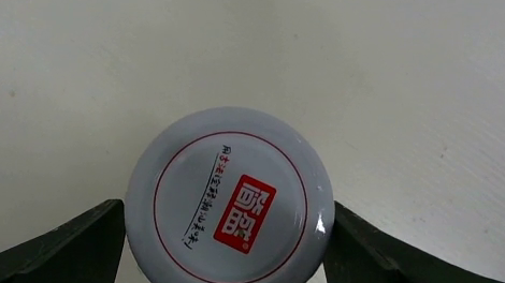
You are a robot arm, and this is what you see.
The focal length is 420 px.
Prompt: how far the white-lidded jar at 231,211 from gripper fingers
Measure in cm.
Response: 3.0 centimeters.

